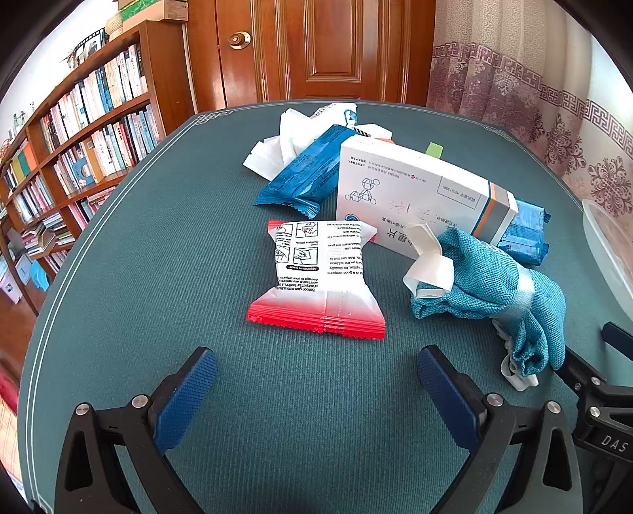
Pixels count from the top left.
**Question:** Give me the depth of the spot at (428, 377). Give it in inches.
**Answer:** 3.7

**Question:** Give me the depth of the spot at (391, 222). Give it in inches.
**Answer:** 5.4

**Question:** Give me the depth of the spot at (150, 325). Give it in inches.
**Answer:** 4.8

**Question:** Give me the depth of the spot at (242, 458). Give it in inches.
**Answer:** 3.2

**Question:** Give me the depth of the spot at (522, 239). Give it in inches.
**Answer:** 5.2

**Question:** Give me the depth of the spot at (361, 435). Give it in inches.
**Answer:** 3.5

